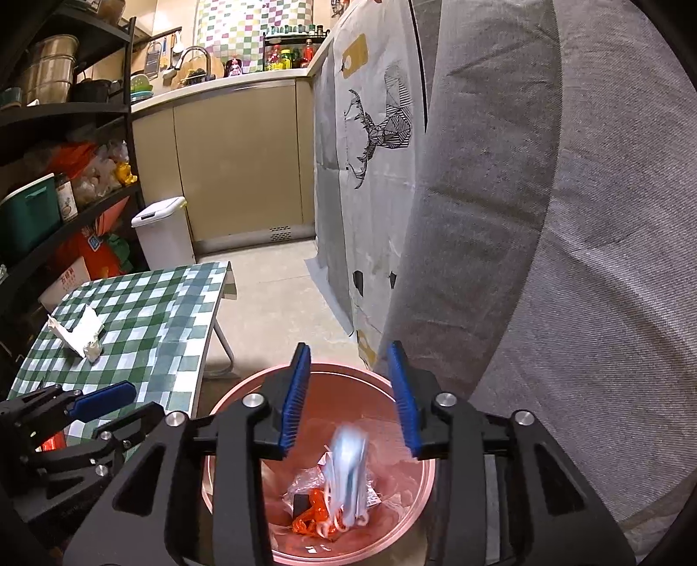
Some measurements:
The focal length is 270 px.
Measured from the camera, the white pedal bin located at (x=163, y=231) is 83.5 cm away.
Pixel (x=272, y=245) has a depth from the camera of 129.1 cm.
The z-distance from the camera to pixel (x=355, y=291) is 61.6 cm.
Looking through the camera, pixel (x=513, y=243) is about 16.8 cm away.
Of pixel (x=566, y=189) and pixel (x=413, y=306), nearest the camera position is pixel (x=566, y=189).
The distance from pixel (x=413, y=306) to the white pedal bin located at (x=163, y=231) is 99.6 cm.
